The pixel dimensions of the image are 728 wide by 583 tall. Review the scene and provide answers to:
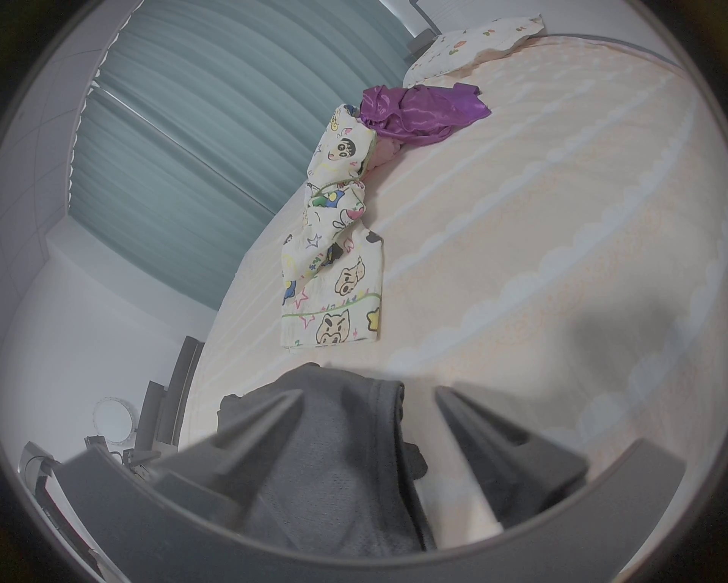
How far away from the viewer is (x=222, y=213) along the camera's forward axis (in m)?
1.41

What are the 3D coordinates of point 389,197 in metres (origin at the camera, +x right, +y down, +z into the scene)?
(0.034, -0.124, 0.242)

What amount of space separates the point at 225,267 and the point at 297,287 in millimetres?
2092

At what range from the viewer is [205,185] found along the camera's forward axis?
1.20m

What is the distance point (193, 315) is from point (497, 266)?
2.81 metres

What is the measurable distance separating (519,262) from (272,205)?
1.75 m

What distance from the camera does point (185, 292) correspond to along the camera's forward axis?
1888 mm

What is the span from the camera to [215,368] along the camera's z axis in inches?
18.67

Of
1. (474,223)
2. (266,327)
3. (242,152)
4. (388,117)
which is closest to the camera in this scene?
(474,223)

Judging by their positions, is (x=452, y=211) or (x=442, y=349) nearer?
(x=442, y=349)

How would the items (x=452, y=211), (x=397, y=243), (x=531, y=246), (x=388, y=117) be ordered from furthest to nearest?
(x=388, y=117) → (x=397, y=243) → (x=452, y=211) → (x=531, y=246)

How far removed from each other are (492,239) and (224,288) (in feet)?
8.31

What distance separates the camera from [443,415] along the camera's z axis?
0.270ft

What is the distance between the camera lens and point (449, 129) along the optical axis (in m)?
0.21

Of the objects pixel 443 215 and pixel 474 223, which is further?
pixel 443 215

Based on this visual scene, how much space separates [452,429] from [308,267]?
0.714 feet

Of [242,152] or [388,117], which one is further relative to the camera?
[242,152]

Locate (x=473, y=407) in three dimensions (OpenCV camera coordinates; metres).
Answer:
(0.047, 0.050, 0.070)

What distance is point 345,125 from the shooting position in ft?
0.88

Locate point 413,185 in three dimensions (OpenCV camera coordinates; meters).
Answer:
(0.061, -0.130, 0.220)

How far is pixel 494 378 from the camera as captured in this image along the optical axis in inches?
3.27

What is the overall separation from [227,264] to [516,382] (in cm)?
229.6

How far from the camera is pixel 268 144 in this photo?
111.7 centimetres
